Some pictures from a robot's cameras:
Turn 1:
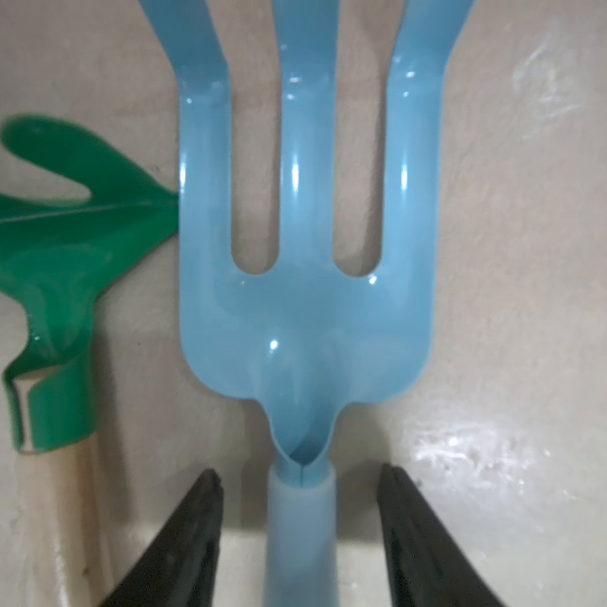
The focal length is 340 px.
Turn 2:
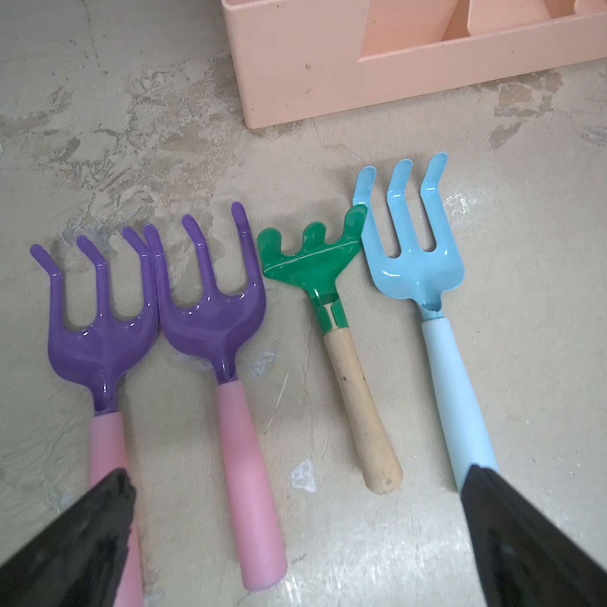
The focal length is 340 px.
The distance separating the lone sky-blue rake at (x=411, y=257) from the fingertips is 177 millimeters.
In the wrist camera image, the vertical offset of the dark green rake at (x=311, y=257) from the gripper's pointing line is 3 millimeters up.
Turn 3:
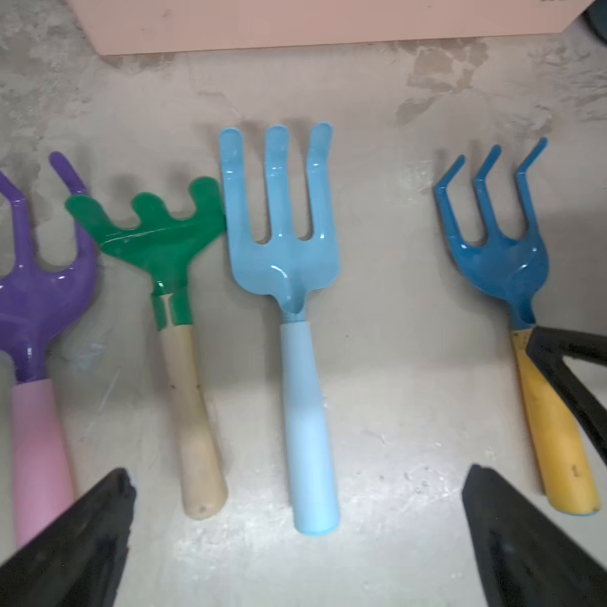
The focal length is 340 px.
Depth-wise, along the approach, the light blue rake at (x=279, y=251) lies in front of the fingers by 128 millimeters.
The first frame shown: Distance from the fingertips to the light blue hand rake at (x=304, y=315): 47 millimeters.
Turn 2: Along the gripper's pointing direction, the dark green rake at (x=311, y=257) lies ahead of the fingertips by 159 millimeters.
